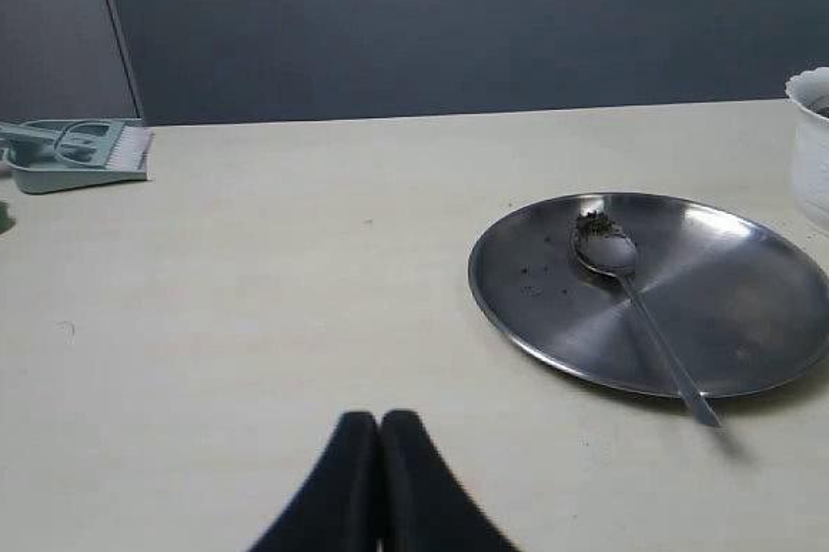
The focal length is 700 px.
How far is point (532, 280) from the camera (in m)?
0.44
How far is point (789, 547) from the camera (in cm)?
28.8
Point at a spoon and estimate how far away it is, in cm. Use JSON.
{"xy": [637, 308], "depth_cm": 40.7}
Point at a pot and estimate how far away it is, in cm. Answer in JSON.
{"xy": [814, 139], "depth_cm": 43.7}
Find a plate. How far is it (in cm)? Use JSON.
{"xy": [744, 295], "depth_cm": 41.0}
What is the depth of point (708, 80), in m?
0.94
